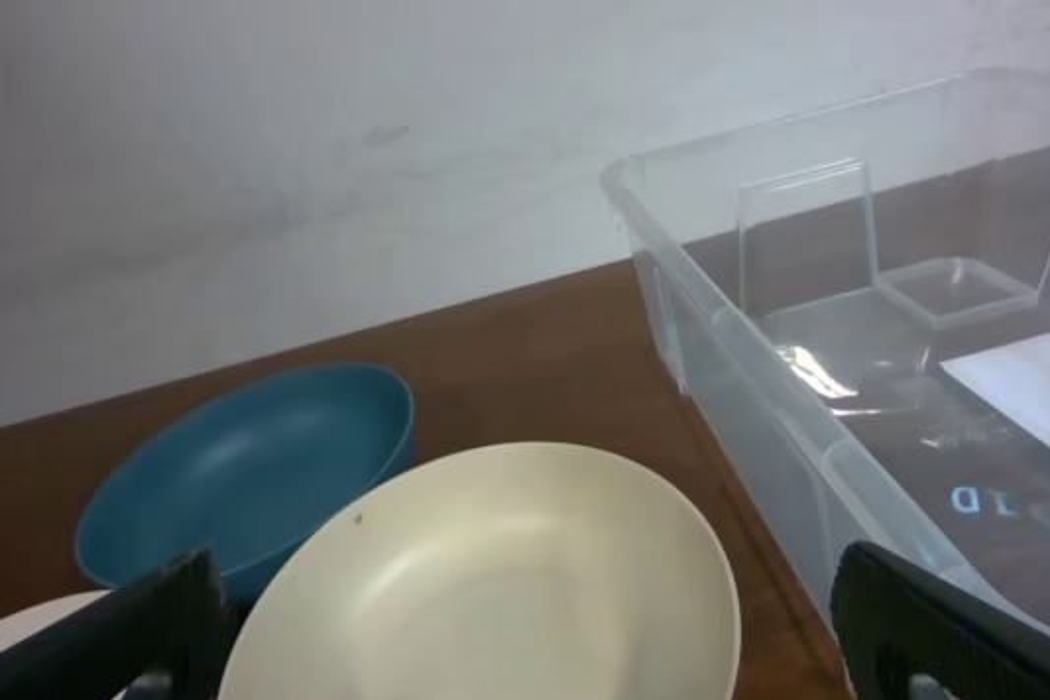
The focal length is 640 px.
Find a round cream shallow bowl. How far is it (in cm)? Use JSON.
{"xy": [516, 583], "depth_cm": 31.4}
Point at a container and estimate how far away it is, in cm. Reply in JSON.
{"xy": [899, 242], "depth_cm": 46.7}
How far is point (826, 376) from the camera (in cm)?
39.4
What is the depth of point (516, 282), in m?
0.622
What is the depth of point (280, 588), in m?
0.280
